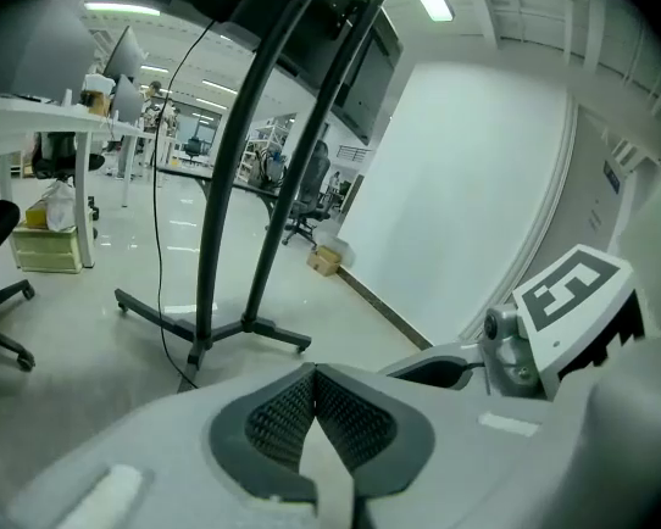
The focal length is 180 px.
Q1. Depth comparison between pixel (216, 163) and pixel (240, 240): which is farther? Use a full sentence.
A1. Of pixel (216, 163) and pixel (240, 240), the one sitting further away is pixel (240, 240).

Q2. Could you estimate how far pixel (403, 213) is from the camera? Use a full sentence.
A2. The camera sees pixel (403, 213) at a depth of 1.4 m.

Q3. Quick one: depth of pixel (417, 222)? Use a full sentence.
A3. The distance from the camera to pixel (417, 222) is 1.3 m.

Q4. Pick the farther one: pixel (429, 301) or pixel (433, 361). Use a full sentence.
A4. Comparing how far pixel (429, 301) and pixel (433, 361) are from the camera, the farther is pixel (429, 301).

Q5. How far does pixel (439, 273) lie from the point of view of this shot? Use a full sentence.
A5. Pixel (439, 273) sits 1.2 m from the camera.

